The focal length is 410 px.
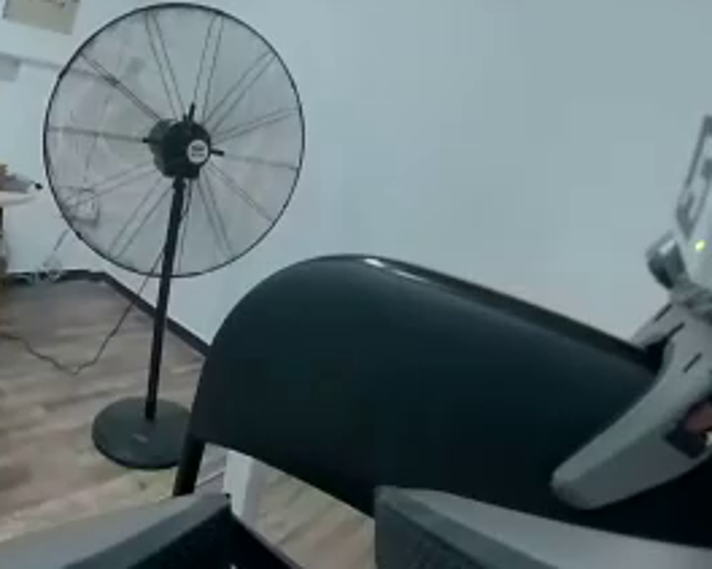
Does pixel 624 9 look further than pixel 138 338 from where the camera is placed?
No

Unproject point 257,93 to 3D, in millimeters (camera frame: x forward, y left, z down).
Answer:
(1171, 293, -597)

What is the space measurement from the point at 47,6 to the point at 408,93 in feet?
7.97

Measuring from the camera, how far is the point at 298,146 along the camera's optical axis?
1.32 m

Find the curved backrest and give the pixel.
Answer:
(419, 384)

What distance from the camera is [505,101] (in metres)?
1.33

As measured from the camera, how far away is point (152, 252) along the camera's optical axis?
1164mm

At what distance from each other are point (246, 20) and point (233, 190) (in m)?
1.32

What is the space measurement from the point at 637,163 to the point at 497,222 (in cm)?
48.7

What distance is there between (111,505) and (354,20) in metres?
2.06

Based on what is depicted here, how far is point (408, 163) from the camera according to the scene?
5.002ft

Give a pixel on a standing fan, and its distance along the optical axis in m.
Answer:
[171,152], 1.062 m

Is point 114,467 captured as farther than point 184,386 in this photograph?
No

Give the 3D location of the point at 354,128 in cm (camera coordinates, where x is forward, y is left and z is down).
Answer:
(163.6, -0.2, -64.9)

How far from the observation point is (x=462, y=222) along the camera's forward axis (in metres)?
1.44

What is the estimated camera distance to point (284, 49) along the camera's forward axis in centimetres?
180.1

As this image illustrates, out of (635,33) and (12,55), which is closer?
(635,33)

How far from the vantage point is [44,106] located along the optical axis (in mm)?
2154

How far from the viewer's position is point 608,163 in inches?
46.39
